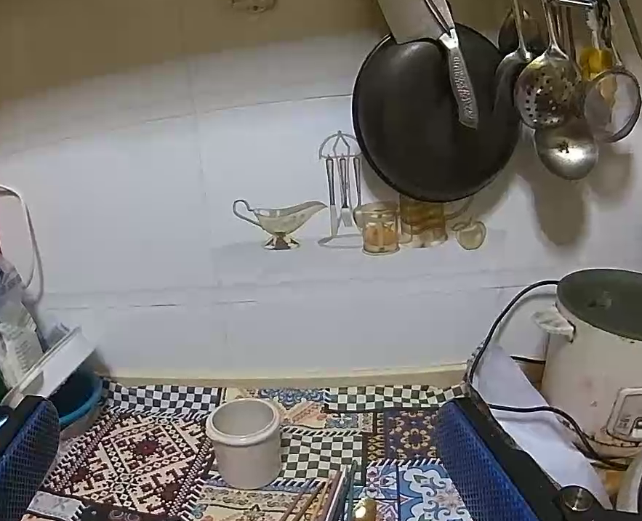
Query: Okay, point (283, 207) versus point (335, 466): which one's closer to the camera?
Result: point (335, 466)
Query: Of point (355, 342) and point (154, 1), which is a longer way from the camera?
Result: point (355, 342)
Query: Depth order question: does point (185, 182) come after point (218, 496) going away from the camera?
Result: Yes
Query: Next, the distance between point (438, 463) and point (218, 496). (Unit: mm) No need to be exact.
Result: 290
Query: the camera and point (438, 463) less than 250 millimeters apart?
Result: No
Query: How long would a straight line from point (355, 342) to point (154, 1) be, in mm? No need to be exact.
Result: 604
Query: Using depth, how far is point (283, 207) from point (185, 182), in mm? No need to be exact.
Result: 148
